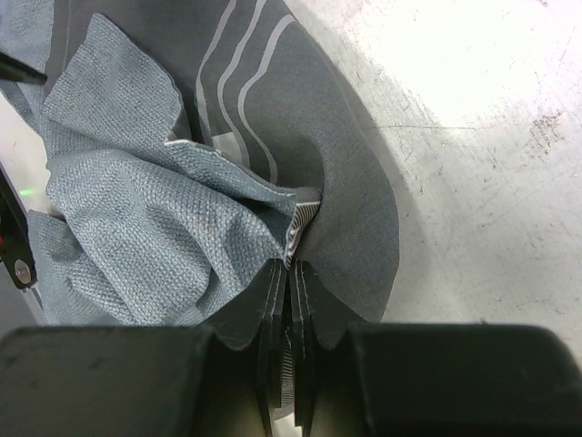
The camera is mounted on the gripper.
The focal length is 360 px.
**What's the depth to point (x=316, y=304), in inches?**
It's roughly 3.6 in from the lens.

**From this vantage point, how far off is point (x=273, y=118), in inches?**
It's 8.1 in away.

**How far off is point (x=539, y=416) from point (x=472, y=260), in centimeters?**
Roughly 19.4 cm in a straight line.

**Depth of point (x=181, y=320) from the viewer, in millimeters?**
The camera is 231 mm from point (x=181, y=320).

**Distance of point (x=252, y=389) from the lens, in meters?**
Estimated at 0.053 m.

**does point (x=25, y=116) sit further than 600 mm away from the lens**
No

